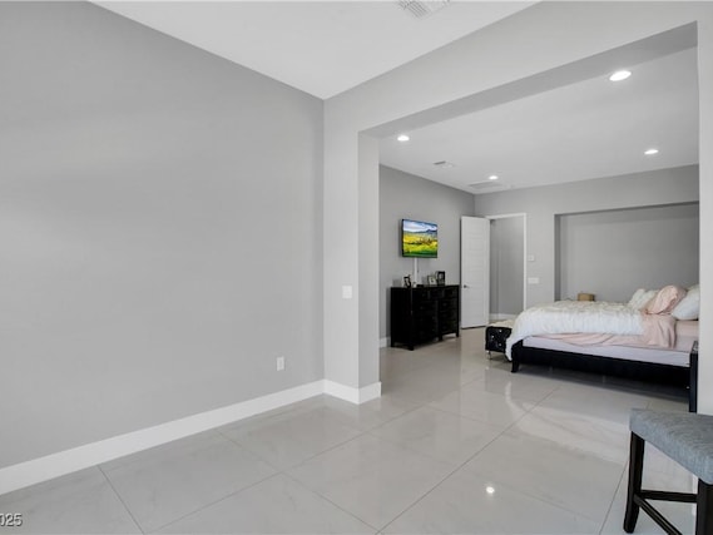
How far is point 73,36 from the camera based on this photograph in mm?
2321

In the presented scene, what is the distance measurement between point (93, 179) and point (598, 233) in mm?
7928

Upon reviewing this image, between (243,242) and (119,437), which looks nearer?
(119,437)

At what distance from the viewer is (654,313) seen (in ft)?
13.6

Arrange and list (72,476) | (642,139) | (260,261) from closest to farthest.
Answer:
(72,476) < (260,261) < (642,139)

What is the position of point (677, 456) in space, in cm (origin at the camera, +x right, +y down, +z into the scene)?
(123, 73, 147)

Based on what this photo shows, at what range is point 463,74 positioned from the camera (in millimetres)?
2762

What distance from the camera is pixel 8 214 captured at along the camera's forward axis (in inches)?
82.5

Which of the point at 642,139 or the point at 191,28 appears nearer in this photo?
the point at 191,28

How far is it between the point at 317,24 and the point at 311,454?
2.93 metres

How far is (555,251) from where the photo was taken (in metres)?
7.31

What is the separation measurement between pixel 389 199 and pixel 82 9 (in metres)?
4.39

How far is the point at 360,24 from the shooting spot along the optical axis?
263 cm

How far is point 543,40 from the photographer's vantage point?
2382mm

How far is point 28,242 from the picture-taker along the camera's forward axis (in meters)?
2.15

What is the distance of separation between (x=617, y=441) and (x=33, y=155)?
4227 mm

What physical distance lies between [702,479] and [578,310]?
3458mm

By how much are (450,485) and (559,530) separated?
1.83 feet

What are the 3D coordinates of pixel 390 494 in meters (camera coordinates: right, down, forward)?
(0.18, 1.24, 2.07)

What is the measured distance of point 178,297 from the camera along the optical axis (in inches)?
109

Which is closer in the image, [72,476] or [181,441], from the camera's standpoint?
[72,476]

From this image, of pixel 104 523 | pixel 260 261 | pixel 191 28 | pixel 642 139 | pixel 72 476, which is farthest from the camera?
pixel 642 139

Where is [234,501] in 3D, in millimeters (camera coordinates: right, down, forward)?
(-645, 1240, 2000)
